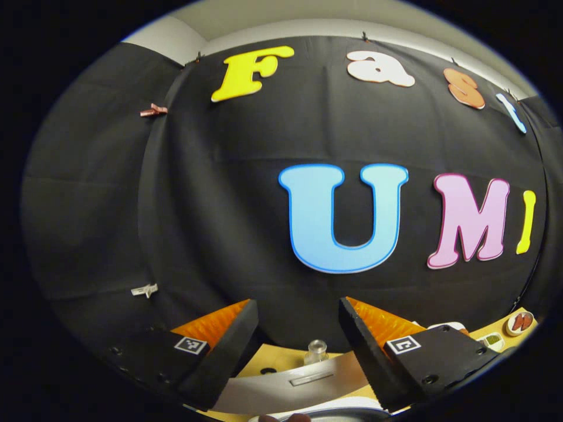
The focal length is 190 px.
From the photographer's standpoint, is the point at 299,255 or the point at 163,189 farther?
the point at 163,189

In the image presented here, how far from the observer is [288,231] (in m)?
0.448

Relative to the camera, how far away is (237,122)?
47.4cm

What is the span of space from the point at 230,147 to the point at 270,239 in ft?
0.989

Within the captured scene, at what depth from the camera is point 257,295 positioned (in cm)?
46.6

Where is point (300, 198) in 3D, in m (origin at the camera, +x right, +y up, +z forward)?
(0.045, 0.034, 0.438)

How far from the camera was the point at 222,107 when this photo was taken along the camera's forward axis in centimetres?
48.6

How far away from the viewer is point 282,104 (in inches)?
17.55

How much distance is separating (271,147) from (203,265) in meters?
0.421

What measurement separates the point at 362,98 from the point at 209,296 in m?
0.809

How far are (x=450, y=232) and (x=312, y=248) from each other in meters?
0.386

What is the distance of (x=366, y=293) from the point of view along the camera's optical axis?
1.326 feet

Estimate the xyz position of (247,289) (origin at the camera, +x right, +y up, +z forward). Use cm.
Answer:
(-9.8, -24.4, 47.2)

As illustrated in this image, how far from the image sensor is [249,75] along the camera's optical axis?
46.8 centimetres

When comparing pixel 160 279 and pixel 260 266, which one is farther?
pixel 160 279

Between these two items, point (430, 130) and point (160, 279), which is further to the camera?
point (160, 279)

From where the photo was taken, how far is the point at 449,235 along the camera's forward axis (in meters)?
0.346

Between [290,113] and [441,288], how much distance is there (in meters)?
0.708

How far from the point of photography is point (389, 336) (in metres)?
0.068

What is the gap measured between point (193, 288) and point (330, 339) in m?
0.462

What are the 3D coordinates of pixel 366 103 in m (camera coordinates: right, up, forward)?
(0.225, 0.338, 0.397)
